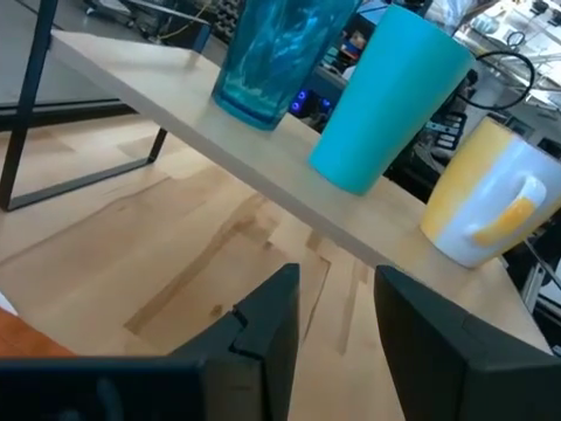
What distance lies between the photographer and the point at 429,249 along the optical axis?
0.29 meters

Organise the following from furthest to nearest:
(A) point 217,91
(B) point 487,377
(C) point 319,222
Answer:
(A) point 217,91, (C) point 319,222, (B) point 487,377

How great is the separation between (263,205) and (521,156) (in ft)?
1.19

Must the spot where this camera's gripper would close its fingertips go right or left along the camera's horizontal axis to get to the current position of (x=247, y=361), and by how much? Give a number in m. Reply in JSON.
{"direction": "left", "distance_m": 0.022}

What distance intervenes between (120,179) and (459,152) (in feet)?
1.21

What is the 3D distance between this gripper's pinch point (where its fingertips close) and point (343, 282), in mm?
389

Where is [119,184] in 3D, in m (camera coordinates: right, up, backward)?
(-0.185, 0.030, -0.449)

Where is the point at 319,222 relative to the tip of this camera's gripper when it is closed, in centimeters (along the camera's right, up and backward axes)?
(0.9, 1.2, -14.3)

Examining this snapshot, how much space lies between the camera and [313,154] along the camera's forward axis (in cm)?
32.5

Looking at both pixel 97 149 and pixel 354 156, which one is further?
pixel 97 149

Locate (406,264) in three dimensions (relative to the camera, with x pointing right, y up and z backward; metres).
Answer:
(0.084, -0.036, -0.246)

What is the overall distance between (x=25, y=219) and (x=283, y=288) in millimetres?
340

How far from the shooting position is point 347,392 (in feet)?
1.11

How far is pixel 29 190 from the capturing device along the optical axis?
377 mm

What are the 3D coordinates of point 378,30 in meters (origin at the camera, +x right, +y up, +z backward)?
(0.071, 0.130, -0.269)

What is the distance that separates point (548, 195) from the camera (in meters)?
0.25

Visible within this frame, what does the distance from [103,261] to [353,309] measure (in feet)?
0.90

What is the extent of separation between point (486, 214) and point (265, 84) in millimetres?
199

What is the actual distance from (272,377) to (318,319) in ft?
1.16

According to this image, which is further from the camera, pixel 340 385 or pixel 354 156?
pixel 340 385

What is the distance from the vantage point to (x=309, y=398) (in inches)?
12.52

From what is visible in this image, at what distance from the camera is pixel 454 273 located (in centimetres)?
27.8

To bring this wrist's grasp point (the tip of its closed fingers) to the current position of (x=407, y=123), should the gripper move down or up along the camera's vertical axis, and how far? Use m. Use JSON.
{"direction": "up", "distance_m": 0.086}

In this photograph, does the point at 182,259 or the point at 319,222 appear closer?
the point at 319,222

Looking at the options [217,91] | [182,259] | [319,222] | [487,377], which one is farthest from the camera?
[182,259]

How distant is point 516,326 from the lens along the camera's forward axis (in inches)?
9.86

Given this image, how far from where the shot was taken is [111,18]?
12.055ft
